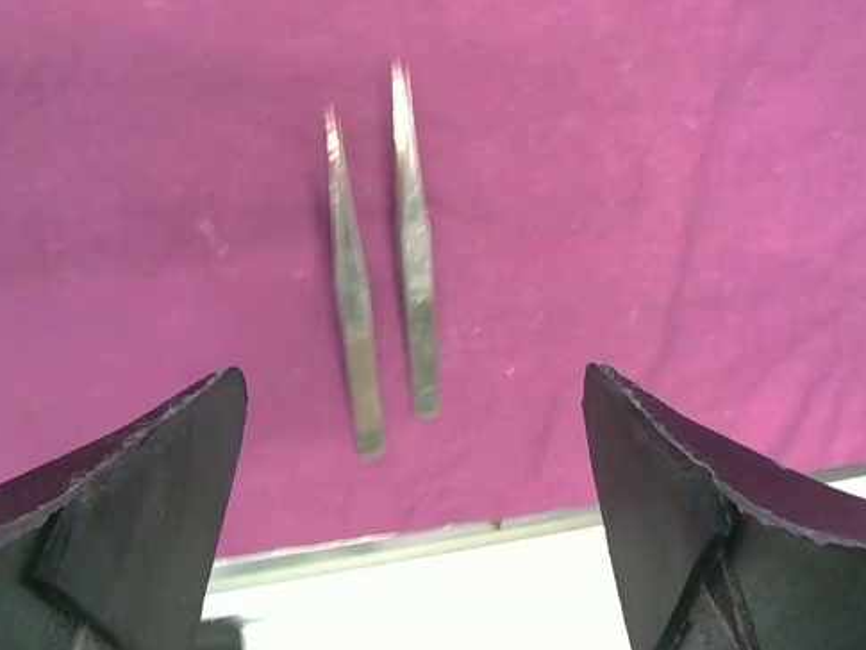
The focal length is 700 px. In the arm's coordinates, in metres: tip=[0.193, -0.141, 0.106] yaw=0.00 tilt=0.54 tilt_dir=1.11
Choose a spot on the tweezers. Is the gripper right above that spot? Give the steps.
Tweezers: pixel (354, 293)
Where the gripper would land: (353, 237)
Gap right in the image ≈ 0.000 m
Gap up in the image ≈ -0.020 m
Image right, in the arm's axes = (cos(yaw), sin(yaw)) = (cos(0.00), sin(0.00)) = (1.000, 0.000)
Image up, in the arm's axes = (-sin(yaw), cos(yaw)) = (0.000, 1.000)
Move = gap right × image right + gap up × image up = 0.000 × (1.000, 0.000) + (-0.020) × (0.000, 1.000) = (0.000, -0.020) m
New position = tip + move = (0.193, -0.141) + (0.000, -0.020) = (0.193, -0.161) m
Length of the move = √(0.000² + (-0.020)²) = 0.02000 m
Lined up (within 0.02 m)? 0.02000 ≥ 0.02, so no
